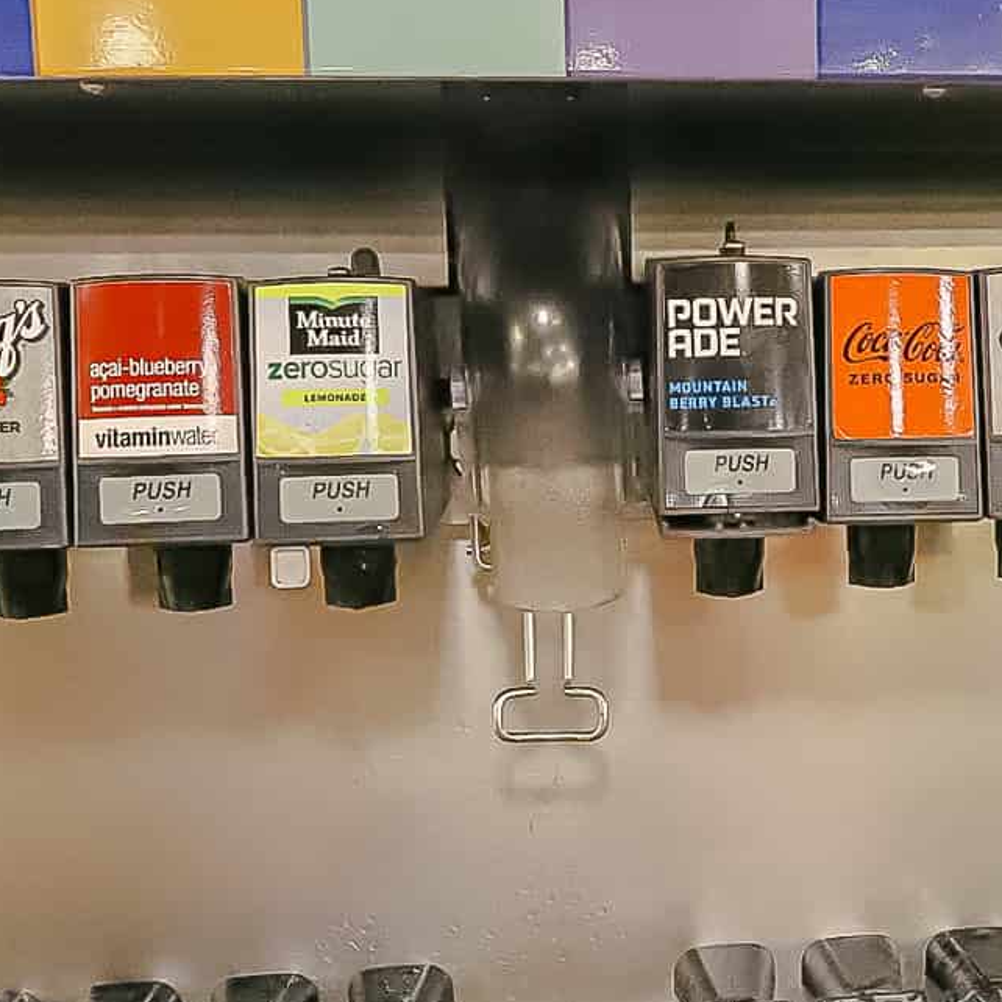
The soda fountain dispenser at (735, 405): how long (centimetres)? A rough figure will do. Answer in a sentence. -> Along its longest axis, the soda fountain dispenser at (735, 405) measures 15 centimetres.
Camera-to-soda fountain dispenser at (735, 405) range (centimetres)? A rough figure will do. Answer in a sentence. -> The soda fountain dispenser at (735, 405) sits 81 centimetres from the camera.
Can I get the width of the soda fountain dispenser at (735, 405) (centimetres)? A rough figure will do. Answer in a sentence. -> A gripper closing on the soda fountain dispenser at (735, 405) needs an opening of about 7 centimetres.
